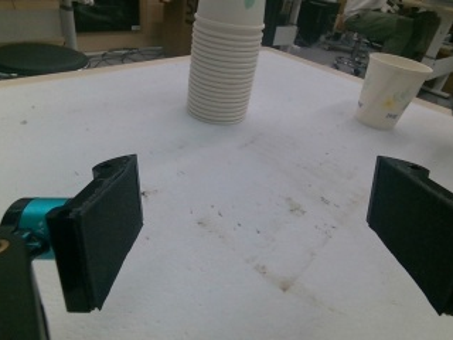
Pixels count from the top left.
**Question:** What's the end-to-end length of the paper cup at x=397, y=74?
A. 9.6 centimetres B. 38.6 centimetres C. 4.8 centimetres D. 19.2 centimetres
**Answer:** A.

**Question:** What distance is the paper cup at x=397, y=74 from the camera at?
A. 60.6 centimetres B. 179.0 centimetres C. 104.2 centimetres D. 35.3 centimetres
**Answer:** D.

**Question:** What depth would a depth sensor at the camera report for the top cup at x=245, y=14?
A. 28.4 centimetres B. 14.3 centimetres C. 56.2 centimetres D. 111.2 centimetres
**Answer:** A.

